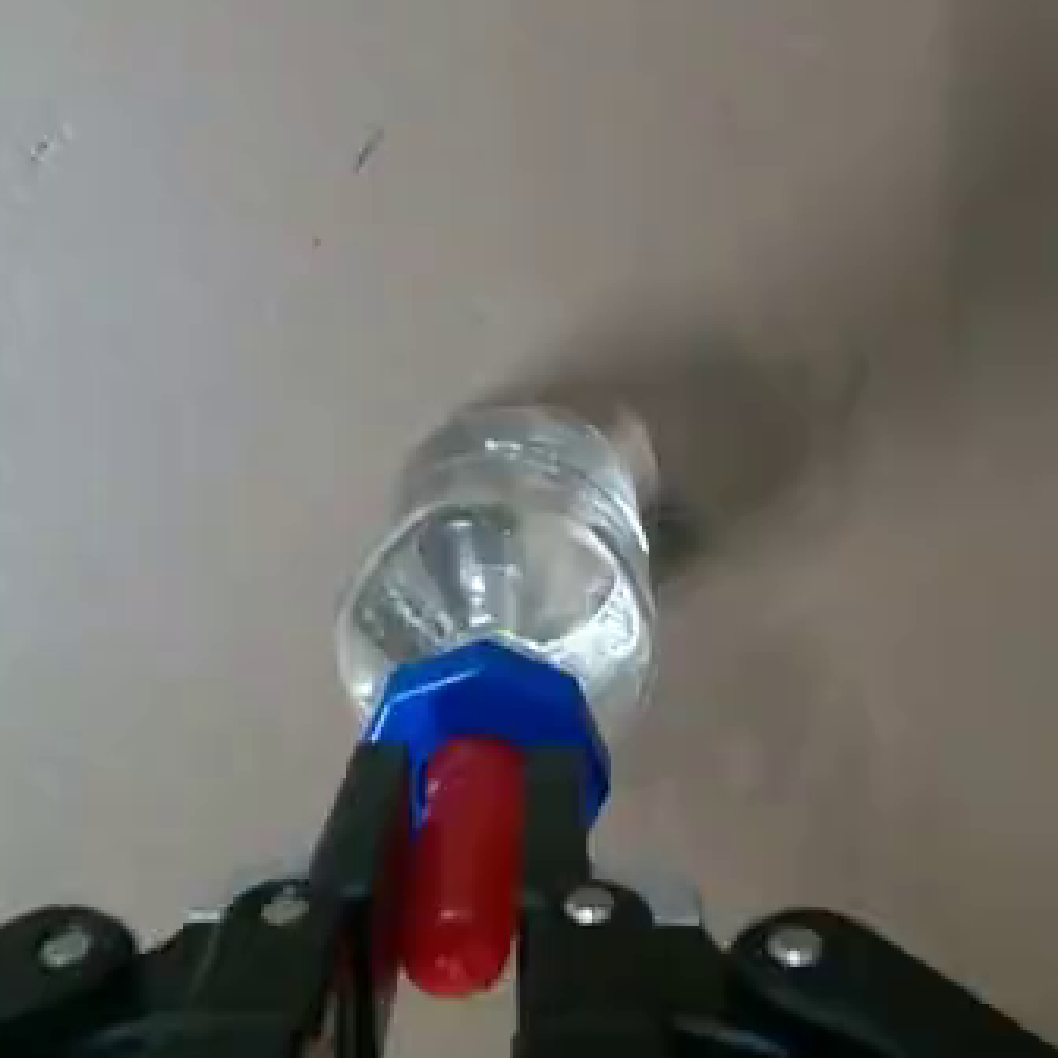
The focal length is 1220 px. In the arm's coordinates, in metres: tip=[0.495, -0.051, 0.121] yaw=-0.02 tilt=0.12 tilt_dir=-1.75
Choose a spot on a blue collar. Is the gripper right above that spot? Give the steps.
Blue collar: pixel (483, 700)
Where the gripper would land: (472, 807)
Gap right in the picture ≈ 0.002 m
Gap up in the picture ≈ 0.010 m
Picture right, in the arm's axes = (cos(yaw), sin(yaw)) = (cos(-0.02), sin(-0.02)) = (1.000, -0.020)
Picture up, in the arm's axes = (-sin(yaw), cos(yaw)) = (0.020, 1.000)
Move = gap right * picture right + gap up * picture up = 0.002 * (1.000, -0.020) + 0.010 * (0.020, 1.000) = (0.002, 0.010) m
Target = tip + move = (0.495, -0.051) + (0.002, 0.010) = (0.497, -0.041) m
Length of the move = sqrt(0.002^2 + 0.010^2) = 0.010 m
Lined up (within 0.02 m)? 0.010 < 0.02, so yes
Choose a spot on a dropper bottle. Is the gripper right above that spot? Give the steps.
Dropper bottle: pixel (543, 514)
Where the gripper would land: (472, 807)
Gap right in the picture ≈ 0.009 m
Gap up in the picture ≈ 0.017 m
Picture right, in the arm's axes = (cos(yaw), sin(yaw)) = (cos(-0.02), sin(-0.02)) = (1.000, -0.020)
Picture up, in the arm's axes = (-sin(yaw), cos(yaw)) = (0.020, 1.000)
Move = gap right * picture right + gap up * picture up = 0.009 * (1.000, -0.020) + 0.017 * (0.020, 1.000) = (0.009, 0.017) m
Target = tip + move = (0.495, -0.051) + (0.009, 0.017) = (0.504, -0.034) m
Length of the move = sqrt(0.009^2 + 0.017^2) = 0.019 m
Lined up (within 0.02 m)? 0.019 < 0.02, so yes
